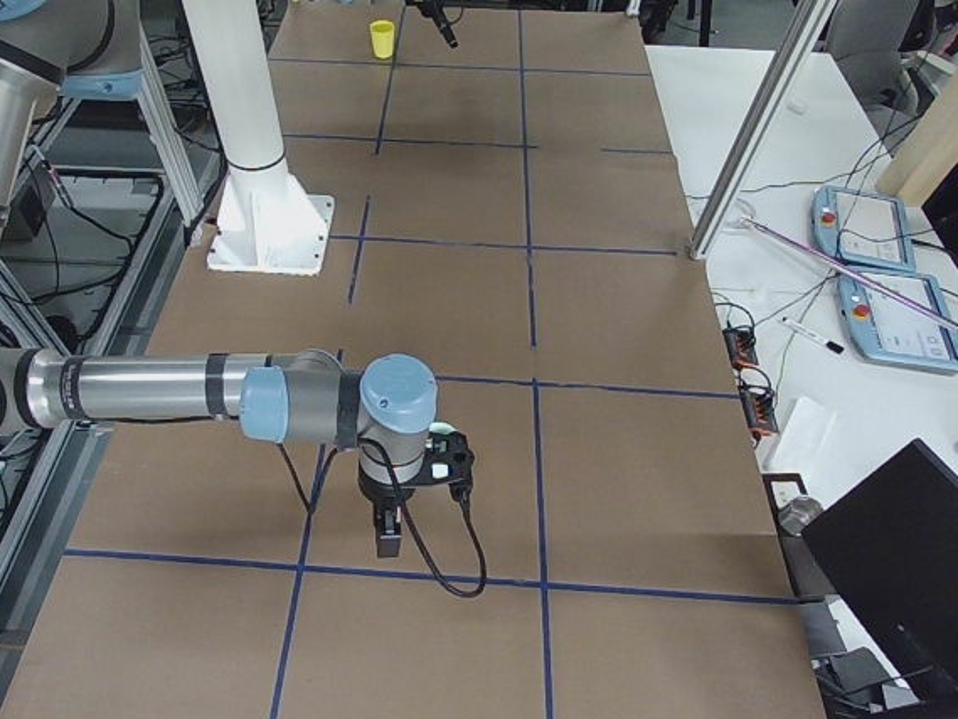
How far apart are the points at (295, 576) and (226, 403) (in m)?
0.407
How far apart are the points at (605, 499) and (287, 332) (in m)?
0.718
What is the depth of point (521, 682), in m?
0.926
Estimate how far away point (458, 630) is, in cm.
96.6
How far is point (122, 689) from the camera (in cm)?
92.0
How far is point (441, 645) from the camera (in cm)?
95.4
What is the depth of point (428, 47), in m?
2.003
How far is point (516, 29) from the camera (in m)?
2.077
